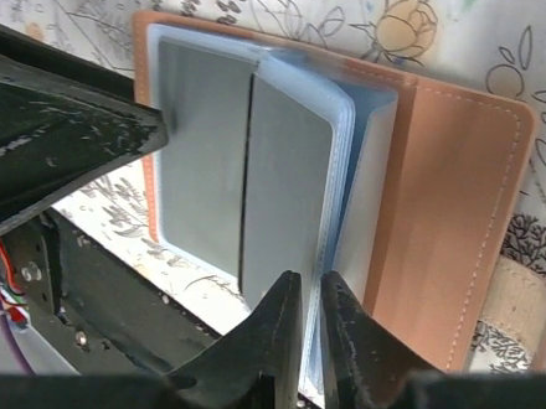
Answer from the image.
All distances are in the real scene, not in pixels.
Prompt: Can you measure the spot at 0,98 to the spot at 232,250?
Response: 9.2 cm

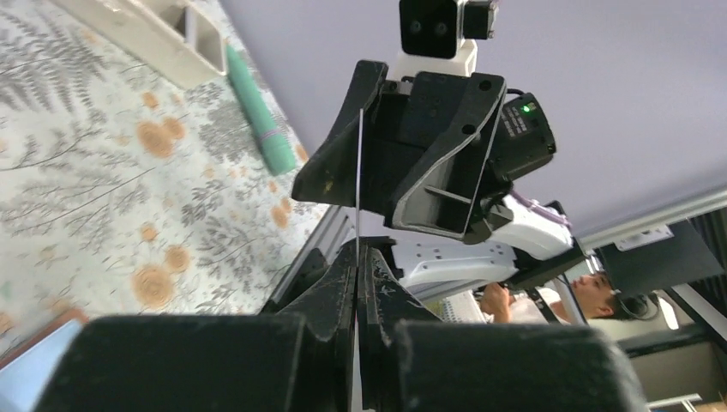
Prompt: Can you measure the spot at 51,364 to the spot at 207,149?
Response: 31.4 cm

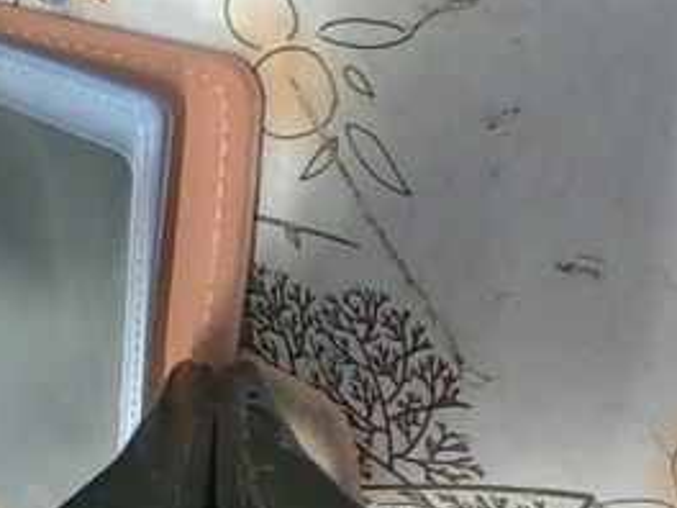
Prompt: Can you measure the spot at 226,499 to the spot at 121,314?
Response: 5.3 cm

